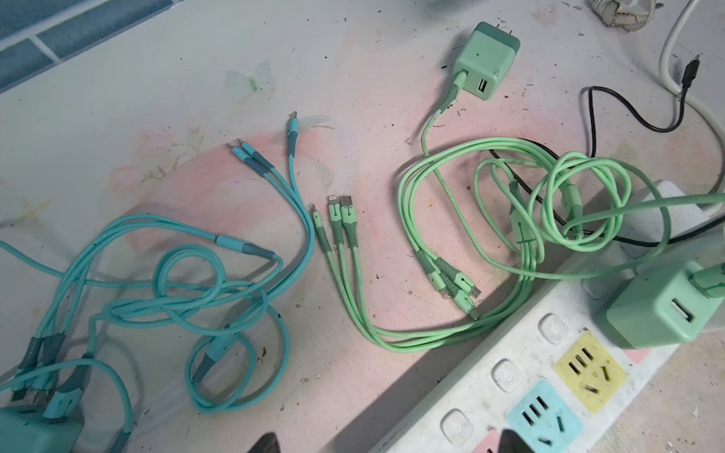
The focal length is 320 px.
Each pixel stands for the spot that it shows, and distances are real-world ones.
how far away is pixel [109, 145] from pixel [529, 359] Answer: I get 35.6 cm.
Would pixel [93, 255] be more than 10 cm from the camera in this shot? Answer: yes
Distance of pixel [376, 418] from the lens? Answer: Its depth is about 20.3 cm.
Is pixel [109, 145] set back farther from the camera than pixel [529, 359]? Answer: yes
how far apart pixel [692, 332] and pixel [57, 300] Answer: The distance is about 38.1 cm.
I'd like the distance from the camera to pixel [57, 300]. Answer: The depth is 23.0 cm.
